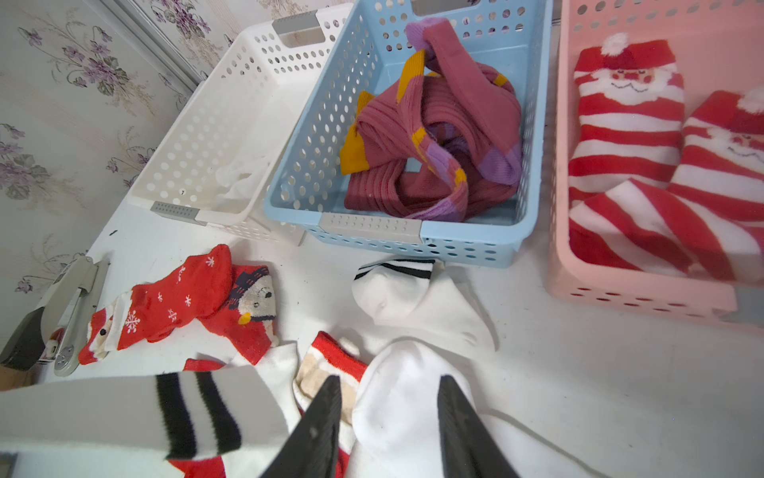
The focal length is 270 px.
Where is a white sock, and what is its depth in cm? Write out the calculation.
Position in the image: (423, 302)
Endpoints: (416, 336), (442, 264)
Span in the image = √((442 - 416)² + (336 - 264)²) = 77 px
Actual span ≈ 6.2 cm
Depth = focal length · actual span / span in the image = 270 · 6.2 / 77 = 21.7 cm
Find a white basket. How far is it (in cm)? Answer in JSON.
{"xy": [234, 123], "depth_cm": 41.6}
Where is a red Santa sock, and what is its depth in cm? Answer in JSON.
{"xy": [630, 83], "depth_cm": 23.7}
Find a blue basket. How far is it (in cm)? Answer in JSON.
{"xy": [502, 28], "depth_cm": 31.5}
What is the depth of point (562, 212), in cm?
14.7
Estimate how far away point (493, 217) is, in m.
0.246
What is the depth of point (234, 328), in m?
0.242
